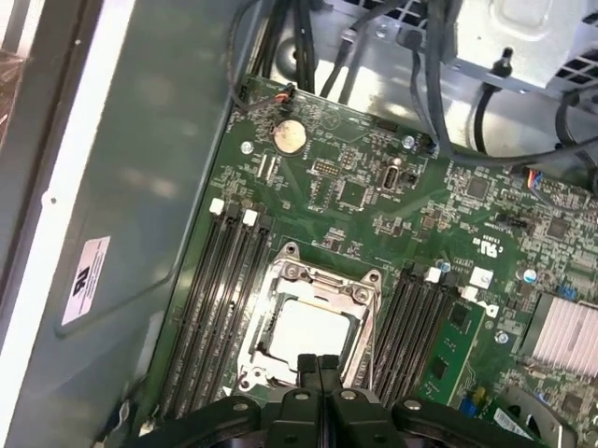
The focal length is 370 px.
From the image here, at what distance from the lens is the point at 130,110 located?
4.50 inches

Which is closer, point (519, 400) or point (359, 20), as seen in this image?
point (519, 400)

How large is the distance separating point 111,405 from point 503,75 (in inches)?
10.11

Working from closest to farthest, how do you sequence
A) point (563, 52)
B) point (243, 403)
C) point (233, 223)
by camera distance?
point (243, 403)
point (563, 52)
point (233, 223)

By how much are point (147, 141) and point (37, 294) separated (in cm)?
6.7

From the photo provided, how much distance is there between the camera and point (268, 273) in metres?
0.23

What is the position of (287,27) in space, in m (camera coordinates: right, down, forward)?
(-0.006, -0.132, 0.242)

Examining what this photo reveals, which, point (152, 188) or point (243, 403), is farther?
point (152, 188)

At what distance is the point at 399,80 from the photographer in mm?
243

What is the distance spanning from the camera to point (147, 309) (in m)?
0.20

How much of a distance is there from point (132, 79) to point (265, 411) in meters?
0.11

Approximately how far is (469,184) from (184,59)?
0.596 feet

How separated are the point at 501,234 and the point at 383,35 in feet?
0.49

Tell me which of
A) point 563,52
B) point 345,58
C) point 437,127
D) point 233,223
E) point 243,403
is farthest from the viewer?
point 345,58

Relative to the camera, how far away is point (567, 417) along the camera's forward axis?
0.24 metres

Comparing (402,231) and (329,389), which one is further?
(402,231)

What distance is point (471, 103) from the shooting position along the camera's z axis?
0.797 feet

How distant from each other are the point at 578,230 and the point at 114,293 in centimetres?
27.1

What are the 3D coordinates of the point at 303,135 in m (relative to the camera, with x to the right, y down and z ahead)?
(0.004, -0.056, 0.226)

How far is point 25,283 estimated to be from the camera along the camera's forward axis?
0.09 m

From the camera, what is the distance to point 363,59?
0.24 m

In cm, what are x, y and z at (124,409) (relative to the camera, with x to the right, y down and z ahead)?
(-10.4, 11.0, 22.2)

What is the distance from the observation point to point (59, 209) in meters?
0.09
